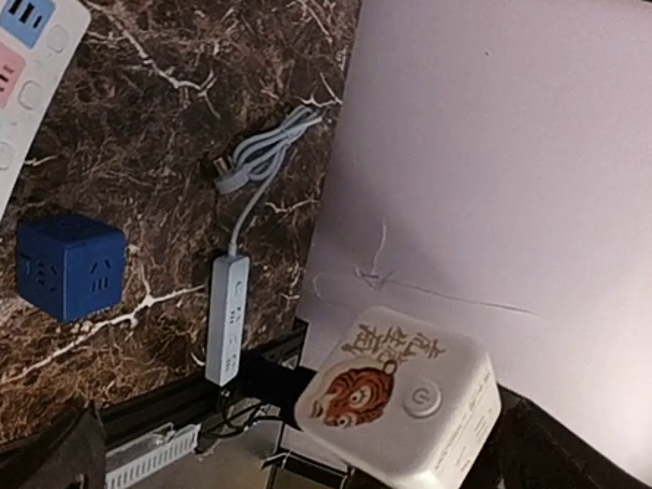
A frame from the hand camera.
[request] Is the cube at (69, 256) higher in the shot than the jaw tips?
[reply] Yes.
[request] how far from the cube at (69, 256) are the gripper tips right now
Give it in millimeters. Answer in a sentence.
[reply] From the fingertips, the distance to the cube at (69, 256) comes to 261 millimeters.
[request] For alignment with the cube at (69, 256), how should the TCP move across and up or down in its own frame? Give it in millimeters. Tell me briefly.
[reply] Move 153 millimeters left and 86 millimeters down.
